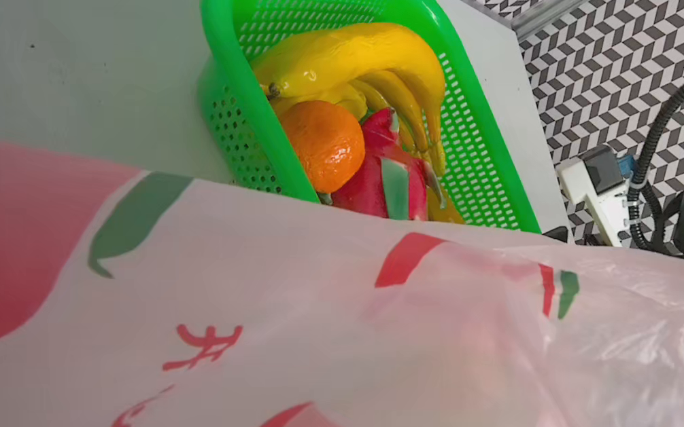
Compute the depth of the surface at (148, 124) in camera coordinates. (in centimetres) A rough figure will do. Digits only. 37
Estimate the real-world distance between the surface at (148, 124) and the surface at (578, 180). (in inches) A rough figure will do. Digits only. 12
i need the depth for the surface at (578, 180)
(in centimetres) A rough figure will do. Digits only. 32
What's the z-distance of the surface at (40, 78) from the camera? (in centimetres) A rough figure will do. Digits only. 35
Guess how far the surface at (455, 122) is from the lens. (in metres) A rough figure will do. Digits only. 0.48
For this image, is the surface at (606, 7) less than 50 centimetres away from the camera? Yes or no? No.
